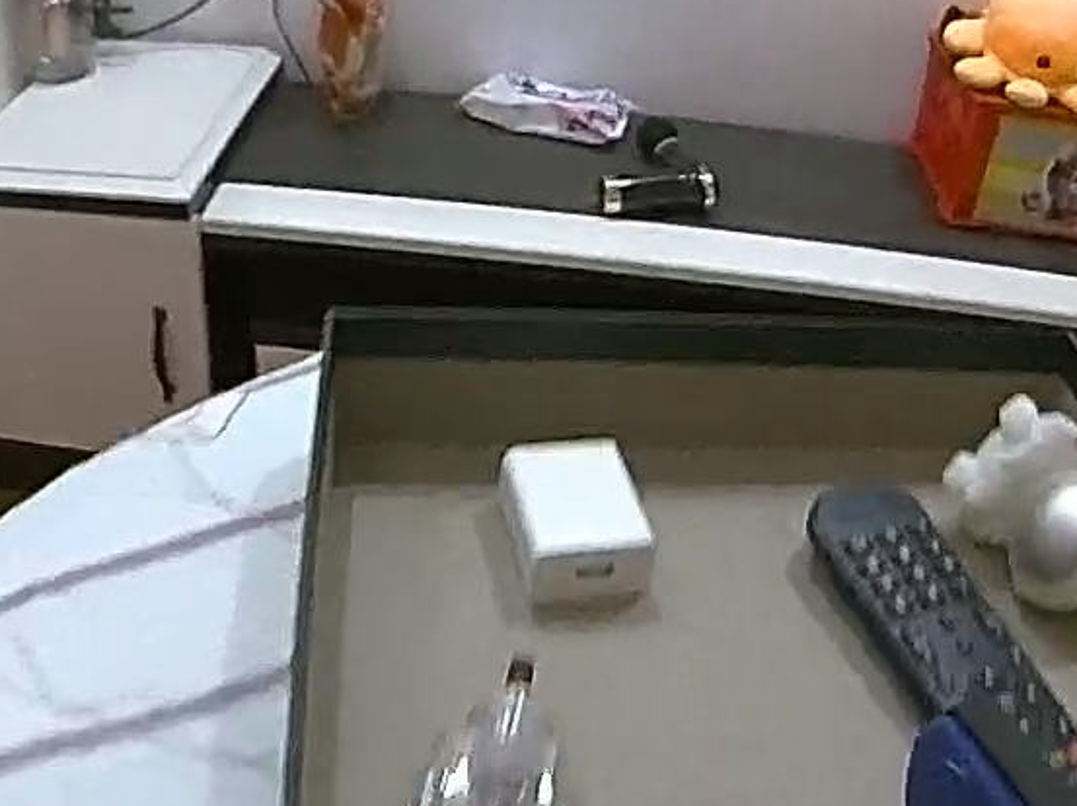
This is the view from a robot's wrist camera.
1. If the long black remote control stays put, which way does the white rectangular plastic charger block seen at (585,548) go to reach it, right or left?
right
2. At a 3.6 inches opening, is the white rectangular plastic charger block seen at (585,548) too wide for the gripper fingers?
No.
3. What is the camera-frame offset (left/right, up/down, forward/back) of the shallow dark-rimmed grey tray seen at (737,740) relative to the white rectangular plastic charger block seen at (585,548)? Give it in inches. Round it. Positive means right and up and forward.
2, -2, -1
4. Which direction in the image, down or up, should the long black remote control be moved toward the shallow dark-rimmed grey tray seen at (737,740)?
down
